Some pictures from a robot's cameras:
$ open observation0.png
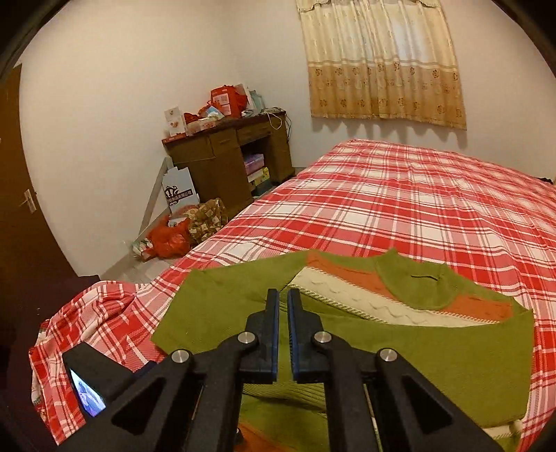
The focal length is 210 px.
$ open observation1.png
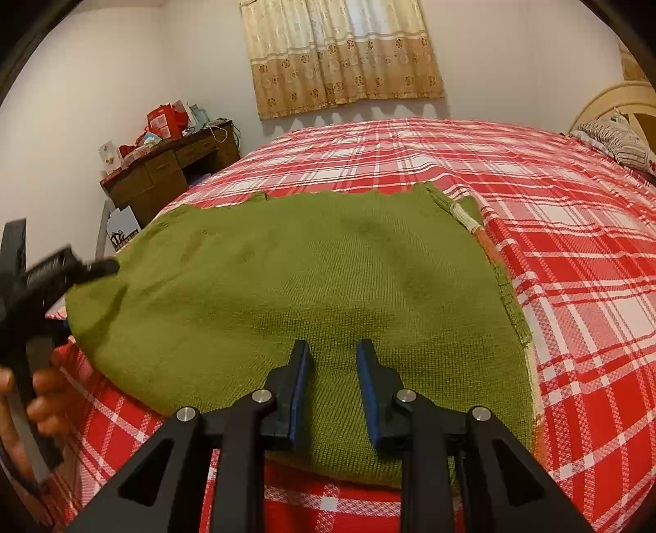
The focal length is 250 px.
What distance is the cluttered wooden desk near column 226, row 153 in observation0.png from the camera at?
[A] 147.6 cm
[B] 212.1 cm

[A]

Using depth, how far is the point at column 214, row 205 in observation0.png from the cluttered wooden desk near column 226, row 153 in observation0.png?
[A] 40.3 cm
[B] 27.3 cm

[A]

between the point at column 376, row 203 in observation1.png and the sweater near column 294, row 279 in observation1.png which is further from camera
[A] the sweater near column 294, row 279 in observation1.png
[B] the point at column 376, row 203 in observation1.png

[B]

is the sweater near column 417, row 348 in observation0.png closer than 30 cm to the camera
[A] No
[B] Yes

[B]

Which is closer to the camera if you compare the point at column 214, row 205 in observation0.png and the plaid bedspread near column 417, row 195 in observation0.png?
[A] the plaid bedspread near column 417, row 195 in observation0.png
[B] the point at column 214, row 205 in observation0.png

[A]

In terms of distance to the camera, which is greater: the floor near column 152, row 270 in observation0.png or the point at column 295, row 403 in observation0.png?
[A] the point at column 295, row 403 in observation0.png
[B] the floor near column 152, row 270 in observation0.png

[B]

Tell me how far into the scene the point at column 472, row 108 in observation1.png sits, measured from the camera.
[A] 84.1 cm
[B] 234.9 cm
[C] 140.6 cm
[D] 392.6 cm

[C]

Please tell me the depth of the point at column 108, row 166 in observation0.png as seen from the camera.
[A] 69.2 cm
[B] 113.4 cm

[B]

